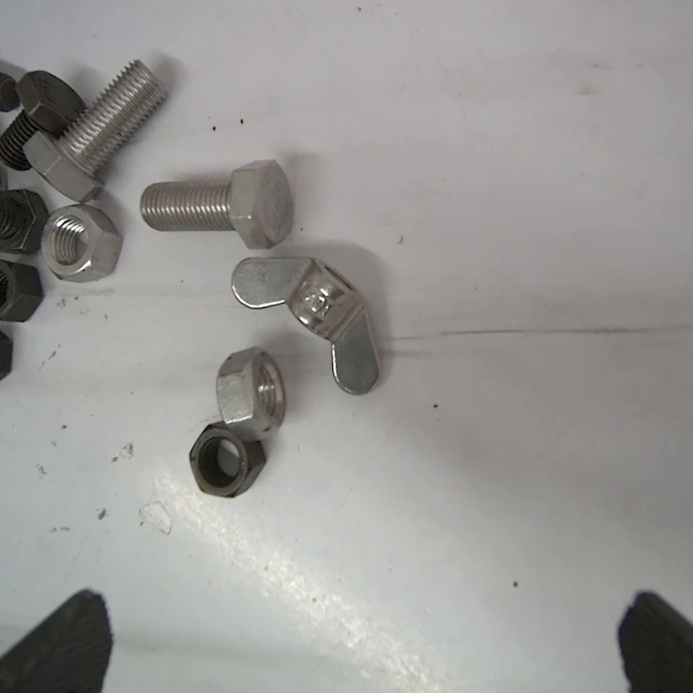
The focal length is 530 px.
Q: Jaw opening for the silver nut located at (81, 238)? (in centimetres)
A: 2.7 centimetres
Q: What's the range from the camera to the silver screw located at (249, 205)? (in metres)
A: 0.158 metres
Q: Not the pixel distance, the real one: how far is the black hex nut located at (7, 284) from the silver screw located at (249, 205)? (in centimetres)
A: 11.5 centimetres
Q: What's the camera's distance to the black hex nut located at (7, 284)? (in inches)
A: 8.1 inches
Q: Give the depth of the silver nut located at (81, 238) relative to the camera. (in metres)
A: 0.195 metres
